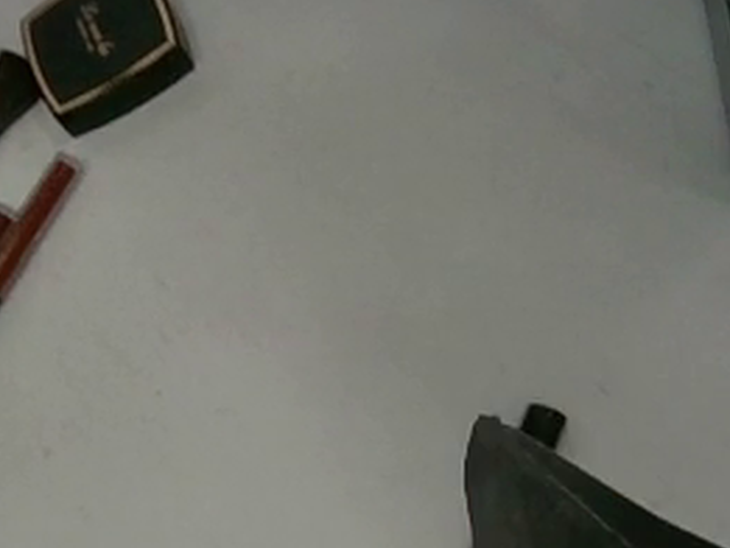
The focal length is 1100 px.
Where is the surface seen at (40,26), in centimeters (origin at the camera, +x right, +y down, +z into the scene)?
(-14.4, -11.0, 47.5)

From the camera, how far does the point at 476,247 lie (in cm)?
39.8

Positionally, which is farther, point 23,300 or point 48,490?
point 23,300

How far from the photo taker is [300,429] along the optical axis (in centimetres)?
38.6

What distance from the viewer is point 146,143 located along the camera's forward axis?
456mm

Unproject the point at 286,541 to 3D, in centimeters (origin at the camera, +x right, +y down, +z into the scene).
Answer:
(-2.7, 9.1, 37.1)

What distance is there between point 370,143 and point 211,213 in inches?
2.68

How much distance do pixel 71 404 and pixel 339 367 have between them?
10.8 centimetres

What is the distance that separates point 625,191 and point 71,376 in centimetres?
21.6

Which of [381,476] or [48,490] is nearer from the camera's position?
[381,476]

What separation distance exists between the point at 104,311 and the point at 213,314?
47mm

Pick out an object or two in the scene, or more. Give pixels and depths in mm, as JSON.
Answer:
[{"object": "black compact", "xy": [104, 43], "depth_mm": 459}]

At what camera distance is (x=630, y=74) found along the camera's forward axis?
0.411 metres

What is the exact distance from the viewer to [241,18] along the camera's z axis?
18.47 inches

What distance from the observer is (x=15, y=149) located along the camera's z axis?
47.3cm

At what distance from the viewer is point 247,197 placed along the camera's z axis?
1.418 ft

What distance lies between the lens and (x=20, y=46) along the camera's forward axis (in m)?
0.499

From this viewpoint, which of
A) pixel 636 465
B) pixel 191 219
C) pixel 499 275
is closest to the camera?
pixel 636 465
